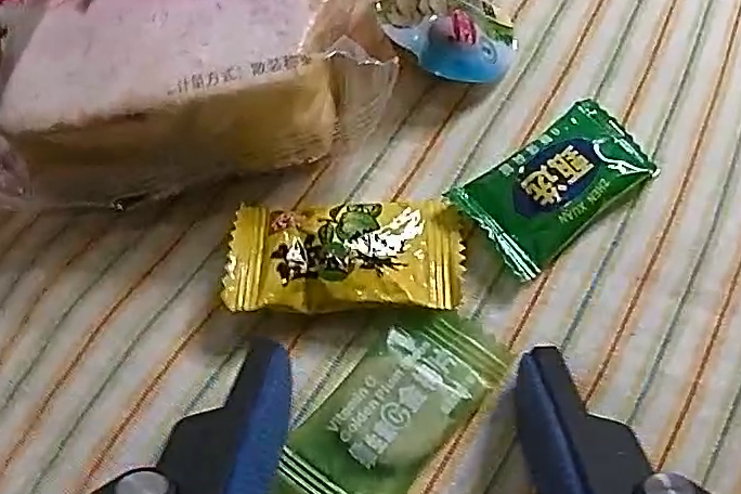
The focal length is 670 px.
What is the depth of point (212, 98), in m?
0.131
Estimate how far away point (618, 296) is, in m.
0.132
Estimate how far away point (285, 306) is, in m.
0.129
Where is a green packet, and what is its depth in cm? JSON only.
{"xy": [352, 459], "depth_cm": 11.5}
